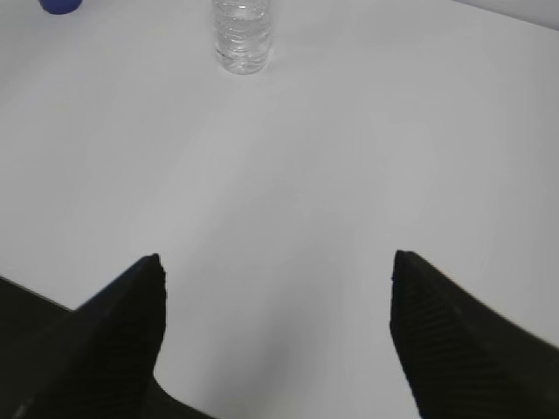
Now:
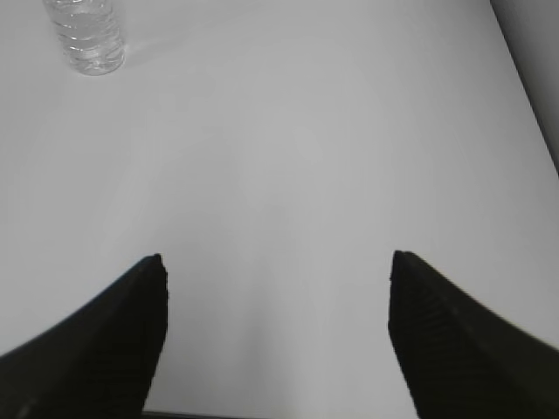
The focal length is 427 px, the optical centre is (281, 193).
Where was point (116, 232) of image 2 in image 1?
[219, 229]
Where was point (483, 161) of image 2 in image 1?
out of view
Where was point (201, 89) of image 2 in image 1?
[329, 107]
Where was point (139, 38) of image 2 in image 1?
[284, 43]
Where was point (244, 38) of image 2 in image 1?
[385, 63]
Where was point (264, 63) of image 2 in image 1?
[398, 92]
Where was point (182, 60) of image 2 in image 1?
[319, 74]
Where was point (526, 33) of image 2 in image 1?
out of view
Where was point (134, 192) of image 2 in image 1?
[243, 195]
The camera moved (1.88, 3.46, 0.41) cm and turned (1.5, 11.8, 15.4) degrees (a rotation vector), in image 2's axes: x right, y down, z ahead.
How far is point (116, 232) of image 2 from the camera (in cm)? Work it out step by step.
Same point in image 1: (219, 229)
Lens distortion: small
Without the rotation = (219, 229) rotated by (-1.5, -11.8, -15.4) degrees = (140, 271)
Parallax in y = 271 − 232 = 39 px
Pixels from centre = 271 − 193 = 78 px
Depth = (focal length × move down − pixels from centre × move ahead) / parallax = (427 × 3.46 − 78 × 0.41) / 39 = (1477.42 − 31.98) / 39 = 1445.44 / 39 = 37.1 cm
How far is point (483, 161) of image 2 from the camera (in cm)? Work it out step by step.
Same point in image 1: out of view, so can't triangulate
Depth ≈ 47.8 cm
